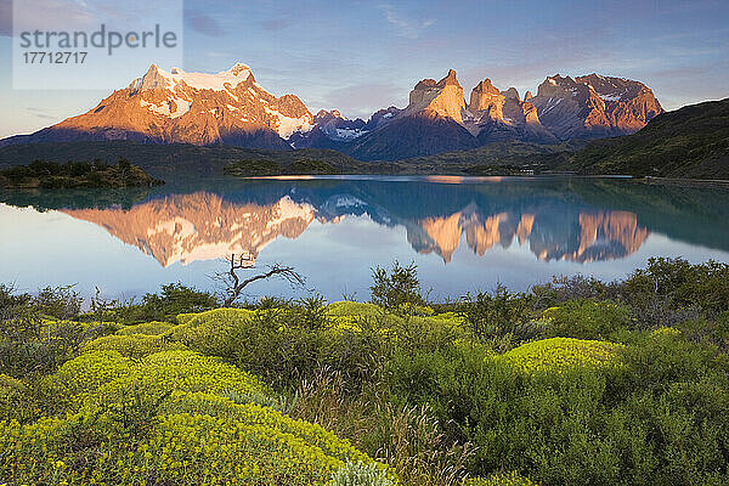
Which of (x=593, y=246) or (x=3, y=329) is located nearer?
(x=3, y=329)

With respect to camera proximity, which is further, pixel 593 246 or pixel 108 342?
pixel 593 246

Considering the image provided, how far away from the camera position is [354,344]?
7.58m

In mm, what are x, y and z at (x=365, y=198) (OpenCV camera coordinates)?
(95, -6943, 65062)

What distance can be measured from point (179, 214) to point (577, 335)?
42.0 meters

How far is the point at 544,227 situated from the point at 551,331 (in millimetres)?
28991

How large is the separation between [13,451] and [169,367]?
8.63 ft

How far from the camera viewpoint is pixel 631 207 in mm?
47656

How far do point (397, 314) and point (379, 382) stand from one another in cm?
413

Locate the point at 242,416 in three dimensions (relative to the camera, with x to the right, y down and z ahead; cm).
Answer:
(-125, 177, 424)

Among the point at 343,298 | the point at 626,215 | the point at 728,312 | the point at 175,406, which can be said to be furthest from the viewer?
the point at 626,215

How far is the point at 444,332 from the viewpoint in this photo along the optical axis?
8.29 meters

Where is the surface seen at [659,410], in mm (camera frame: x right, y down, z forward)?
(3160, 1792, 4457)

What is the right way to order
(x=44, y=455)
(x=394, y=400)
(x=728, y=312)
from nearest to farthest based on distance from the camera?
(x=44, y=455) → (x=394, y=400) → (x=728, y=312)

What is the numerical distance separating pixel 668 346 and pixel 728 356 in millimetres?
1098

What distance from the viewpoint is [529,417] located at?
4.84m

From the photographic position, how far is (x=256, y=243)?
29656 millimetres

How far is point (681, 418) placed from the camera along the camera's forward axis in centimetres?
428

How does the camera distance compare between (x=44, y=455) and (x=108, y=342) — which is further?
(x=108, y=342)

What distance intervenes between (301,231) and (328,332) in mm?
27814

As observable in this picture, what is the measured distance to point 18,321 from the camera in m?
7.50

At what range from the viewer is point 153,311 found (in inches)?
555

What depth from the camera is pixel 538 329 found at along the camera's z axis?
32.3 feet
